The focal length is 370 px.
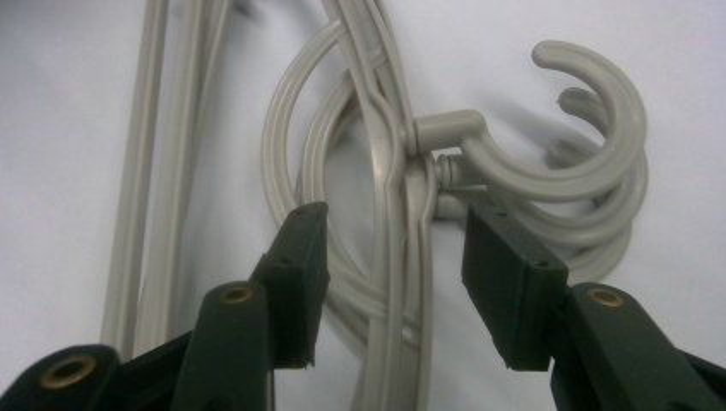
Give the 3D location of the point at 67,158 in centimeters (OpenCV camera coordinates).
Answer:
(-14.6, -2.3, 18.2)

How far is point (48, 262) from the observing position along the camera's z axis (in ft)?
0.543

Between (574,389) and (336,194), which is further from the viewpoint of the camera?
(336,194)

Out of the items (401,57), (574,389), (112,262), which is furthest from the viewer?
(401,57)

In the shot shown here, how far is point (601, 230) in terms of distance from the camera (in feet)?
0.469

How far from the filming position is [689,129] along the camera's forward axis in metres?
0.161

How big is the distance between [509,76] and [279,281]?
0.159 metres

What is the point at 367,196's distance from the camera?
0.537ft

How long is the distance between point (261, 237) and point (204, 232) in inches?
1.03

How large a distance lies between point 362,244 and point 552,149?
3.59 inches

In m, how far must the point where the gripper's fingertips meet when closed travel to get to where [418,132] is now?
0.040

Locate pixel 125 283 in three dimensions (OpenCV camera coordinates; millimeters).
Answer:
(-101, 33, 157)

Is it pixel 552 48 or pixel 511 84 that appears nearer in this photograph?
pixel 552 48

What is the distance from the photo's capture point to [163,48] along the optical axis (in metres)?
0.200

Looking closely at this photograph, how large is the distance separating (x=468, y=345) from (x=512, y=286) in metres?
0.079

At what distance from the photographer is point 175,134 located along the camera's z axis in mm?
174

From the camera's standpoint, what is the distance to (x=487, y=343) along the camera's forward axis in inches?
5.54

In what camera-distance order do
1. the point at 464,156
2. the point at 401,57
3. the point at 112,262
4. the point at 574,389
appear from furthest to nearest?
the point at 401,57, the point at 112,262, the point at 464,156, the point at 574,389

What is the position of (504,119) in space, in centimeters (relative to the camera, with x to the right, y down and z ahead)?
(6.5, -4.0, 17.0)

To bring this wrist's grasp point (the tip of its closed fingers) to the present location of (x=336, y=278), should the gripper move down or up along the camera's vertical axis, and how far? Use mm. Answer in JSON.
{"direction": "down", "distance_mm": 18}

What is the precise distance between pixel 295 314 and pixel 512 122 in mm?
143

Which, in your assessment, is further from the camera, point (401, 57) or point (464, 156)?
point (401, 57)

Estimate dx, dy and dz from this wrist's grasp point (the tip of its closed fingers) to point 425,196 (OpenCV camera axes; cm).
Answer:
(1.6, -1.0, 3.5)

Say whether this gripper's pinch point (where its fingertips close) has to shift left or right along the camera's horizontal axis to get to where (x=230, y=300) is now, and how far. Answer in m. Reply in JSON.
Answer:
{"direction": "left", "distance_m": 0.030}

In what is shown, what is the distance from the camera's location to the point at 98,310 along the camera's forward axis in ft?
0.514

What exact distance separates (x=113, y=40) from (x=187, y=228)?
0.124 m

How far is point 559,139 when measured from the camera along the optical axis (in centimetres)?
16.1
